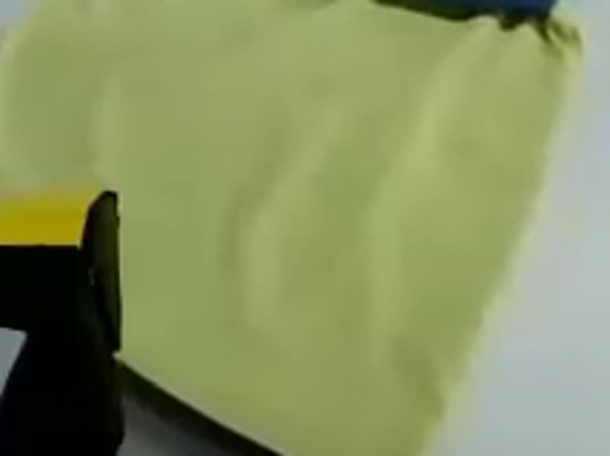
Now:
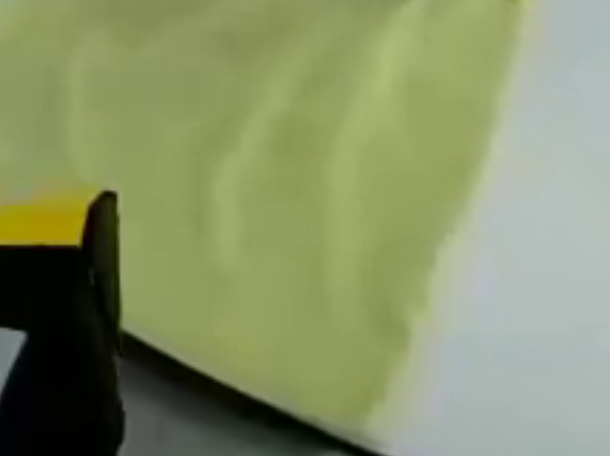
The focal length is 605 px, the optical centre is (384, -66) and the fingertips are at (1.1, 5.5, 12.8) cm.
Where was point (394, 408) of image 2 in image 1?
out of view
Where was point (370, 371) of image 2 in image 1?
[404, 438]
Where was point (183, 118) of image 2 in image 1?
[217, 164]
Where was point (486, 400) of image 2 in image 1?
out of view
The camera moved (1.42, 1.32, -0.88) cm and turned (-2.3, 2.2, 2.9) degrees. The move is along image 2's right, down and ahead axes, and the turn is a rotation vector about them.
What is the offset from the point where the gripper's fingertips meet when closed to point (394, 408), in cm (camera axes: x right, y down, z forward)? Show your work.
Match in image 1: out of view, so can't triangulate
Depth by eye ≈ 15.8 cm
Right of the camera ≈ 0.4 cm
Down from the camera ≈ 16.1 cm
Offset = (right, down, depth) - fingertips = (0.4, 16.1, 15.8) - (1.1, 5.5, 12.8) = (-0.7, 10.6, 3.0) cm
Between the fingers? no
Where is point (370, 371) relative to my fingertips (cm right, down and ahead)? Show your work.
Match in image 1: (404, 438)
Lens distortion: too large to triangulate
Depth by eye ≈ 17.1 cm
Right of the camera ≈ -0.5 cm
Down from the camera ≈ 15.3 cm
Offset = (right, down, depth) - fingertips = (-0.5, 15.3, 17.1) - (1.1, 5.5, 12.8) = (-1.6, 9.8, 4.3) cm
Between the fingers? no
